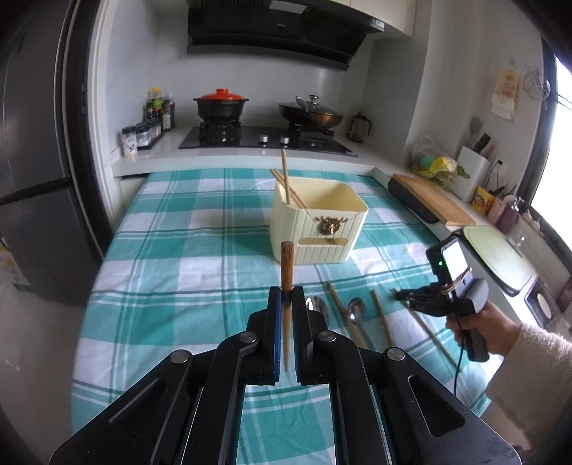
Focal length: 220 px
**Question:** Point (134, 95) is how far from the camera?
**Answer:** approximately 25.5 inches

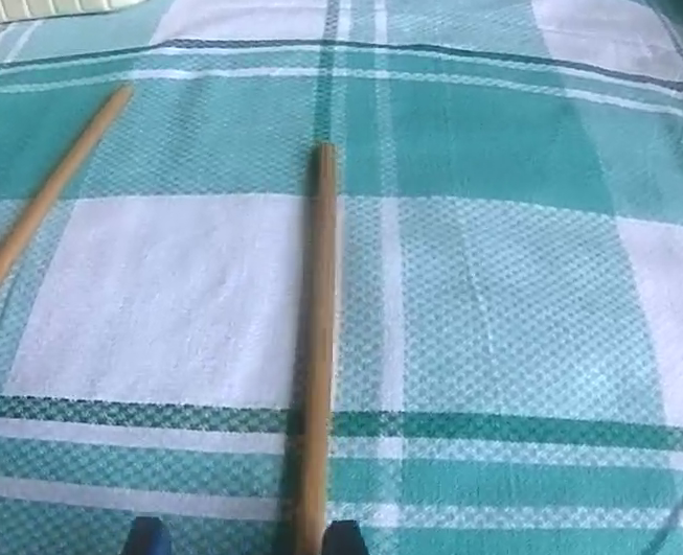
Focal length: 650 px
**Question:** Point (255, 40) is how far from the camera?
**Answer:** approximately 10.4 inches

